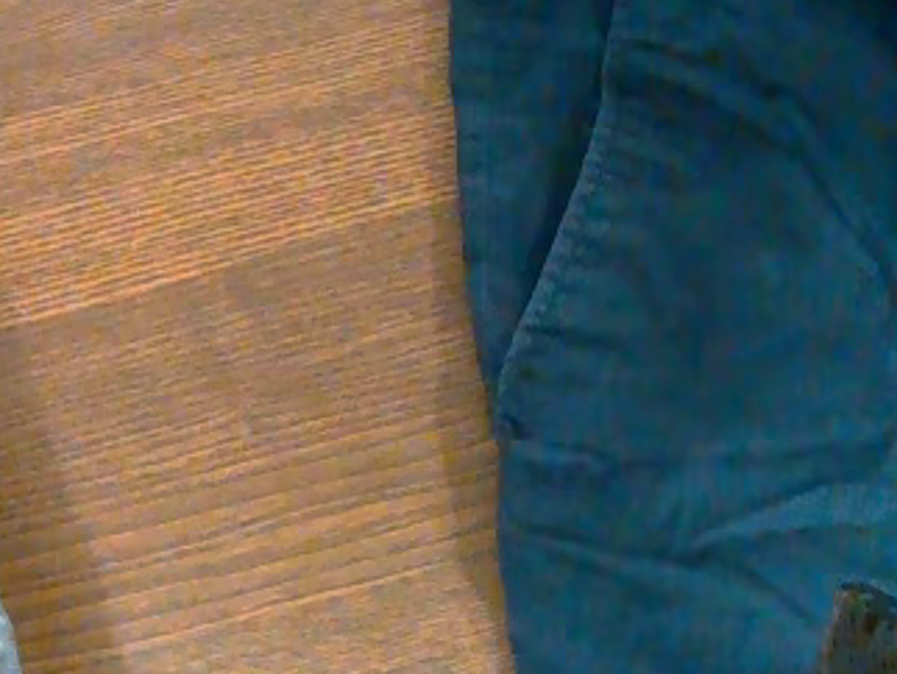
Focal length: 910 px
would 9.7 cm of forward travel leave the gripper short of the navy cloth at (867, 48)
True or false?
True
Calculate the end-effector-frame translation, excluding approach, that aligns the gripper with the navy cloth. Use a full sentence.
For the TCP to aim directly at the navy cloth, the required in-plane correction is 15.1 cm to the right and 2.5 cm up.
